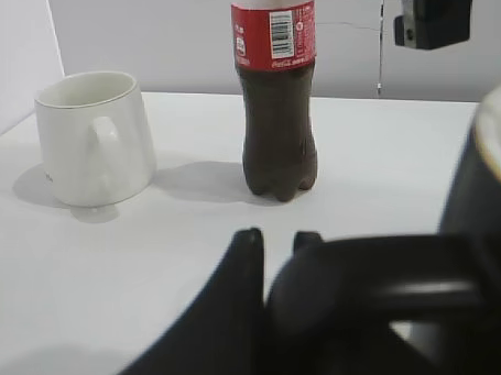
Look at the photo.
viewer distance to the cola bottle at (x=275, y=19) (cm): 37.4
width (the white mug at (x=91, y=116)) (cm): 8.4
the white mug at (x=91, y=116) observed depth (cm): 41.1
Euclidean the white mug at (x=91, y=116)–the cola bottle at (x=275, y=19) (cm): 15.8
